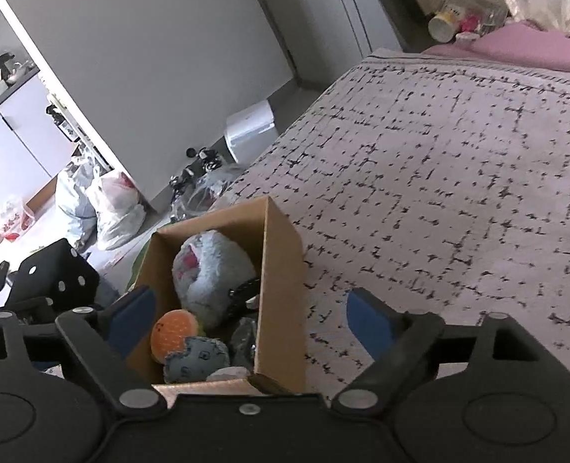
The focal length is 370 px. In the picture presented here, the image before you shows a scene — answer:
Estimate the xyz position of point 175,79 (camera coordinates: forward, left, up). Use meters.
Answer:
(1.337, 0.427, 0.598)

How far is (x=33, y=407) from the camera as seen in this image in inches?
1.85

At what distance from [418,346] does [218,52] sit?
156.9 cm

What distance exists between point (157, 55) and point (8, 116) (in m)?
1.391

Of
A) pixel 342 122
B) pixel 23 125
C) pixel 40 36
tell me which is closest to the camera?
pixel 342 122

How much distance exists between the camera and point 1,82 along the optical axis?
1.738 meters

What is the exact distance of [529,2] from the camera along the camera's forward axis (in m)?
0.512

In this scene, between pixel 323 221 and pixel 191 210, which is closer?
pixel 323 221

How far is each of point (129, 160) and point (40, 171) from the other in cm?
128.9

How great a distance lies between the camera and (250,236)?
1.345 feet

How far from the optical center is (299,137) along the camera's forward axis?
0.583 meters

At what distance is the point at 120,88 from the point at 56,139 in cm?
126.4

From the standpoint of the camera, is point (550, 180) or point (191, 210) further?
point (191, 210)

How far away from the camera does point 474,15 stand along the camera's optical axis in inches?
25.28

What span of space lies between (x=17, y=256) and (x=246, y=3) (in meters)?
1.889

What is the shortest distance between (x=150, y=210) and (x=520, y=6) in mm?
1463

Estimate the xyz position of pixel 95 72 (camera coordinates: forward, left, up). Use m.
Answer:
(1.122, 0.673, 0.565)

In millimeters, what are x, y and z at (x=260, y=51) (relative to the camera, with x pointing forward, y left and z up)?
(1538, 101, 807)

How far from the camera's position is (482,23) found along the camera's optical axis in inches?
24.54

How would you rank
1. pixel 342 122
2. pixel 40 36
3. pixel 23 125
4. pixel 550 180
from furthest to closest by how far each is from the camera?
1. pixel 23 125
2. pixel 40 36
3. pixel 342 122
4. pixel 550 180

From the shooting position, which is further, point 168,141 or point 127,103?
point 168,141

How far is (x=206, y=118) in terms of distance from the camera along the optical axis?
4.891 feet

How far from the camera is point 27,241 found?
1864mm
